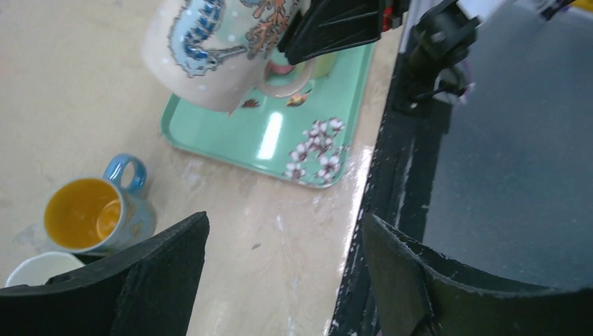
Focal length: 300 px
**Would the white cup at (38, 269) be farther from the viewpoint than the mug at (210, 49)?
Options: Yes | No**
Yes

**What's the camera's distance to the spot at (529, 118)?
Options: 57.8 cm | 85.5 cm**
57.8 cm

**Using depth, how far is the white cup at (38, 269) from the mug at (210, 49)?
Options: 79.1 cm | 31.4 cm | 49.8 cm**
31.4 cm

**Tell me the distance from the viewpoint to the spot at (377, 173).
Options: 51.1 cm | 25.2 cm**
51.1 cm

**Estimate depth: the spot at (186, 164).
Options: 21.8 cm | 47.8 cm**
47.8 cm

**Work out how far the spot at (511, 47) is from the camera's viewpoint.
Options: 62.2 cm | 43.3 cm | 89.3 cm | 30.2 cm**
62.2 cm

